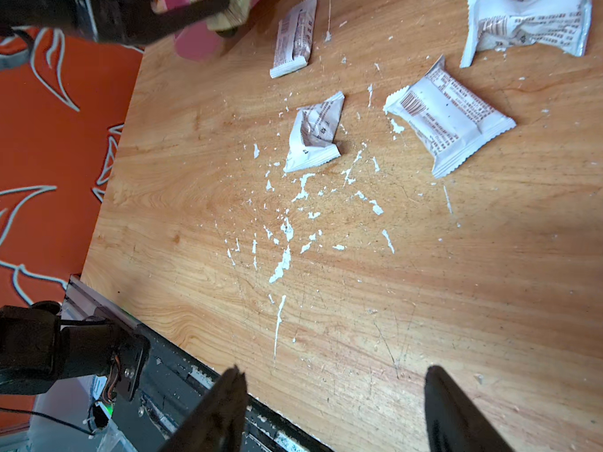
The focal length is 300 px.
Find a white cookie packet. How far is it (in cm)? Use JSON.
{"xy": [453, 120], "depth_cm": 19.9}
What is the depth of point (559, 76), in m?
0.185
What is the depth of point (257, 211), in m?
0.323
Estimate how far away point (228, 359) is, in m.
0.301
